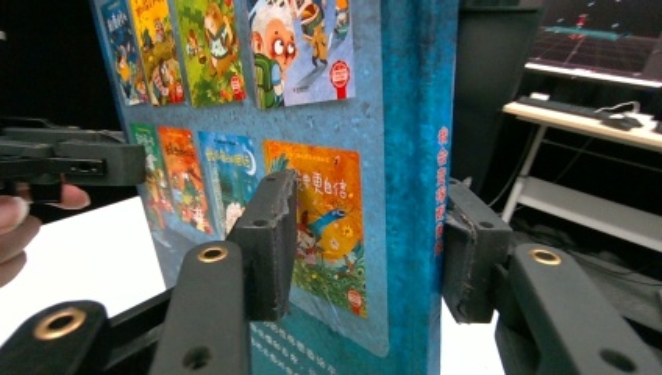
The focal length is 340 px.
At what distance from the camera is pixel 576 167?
1.625 meters

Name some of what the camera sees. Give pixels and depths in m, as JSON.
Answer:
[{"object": "book", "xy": [328, 117], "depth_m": 0.087}]

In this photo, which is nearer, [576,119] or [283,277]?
[283,277]

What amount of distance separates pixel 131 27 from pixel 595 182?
6.450ft

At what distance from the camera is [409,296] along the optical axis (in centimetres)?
8.4

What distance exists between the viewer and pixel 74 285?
14.33 inches

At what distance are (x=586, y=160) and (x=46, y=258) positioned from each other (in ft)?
6.451

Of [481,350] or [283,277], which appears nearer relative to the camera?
[283,277]

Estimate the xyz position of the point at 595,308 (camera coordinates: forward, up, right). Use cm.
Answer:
(5.5, -2.0, 4.3)

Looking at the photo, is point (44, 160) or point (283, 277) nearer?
point (283, 277)

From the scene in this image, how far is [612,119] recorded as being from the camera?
1226mm

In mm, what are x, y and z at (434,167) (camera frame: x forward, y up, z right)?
(74, 4, 23)

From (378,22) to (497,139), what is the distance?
1657 mm

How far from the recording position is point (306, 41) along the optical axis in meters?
0.086

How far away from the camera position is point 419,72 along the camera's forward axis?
69 mm

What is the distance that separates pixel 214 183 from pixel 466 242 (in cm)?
12.6

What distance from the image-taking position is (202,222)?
0.188m

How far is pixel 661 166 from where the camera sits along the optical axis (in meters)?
1.439
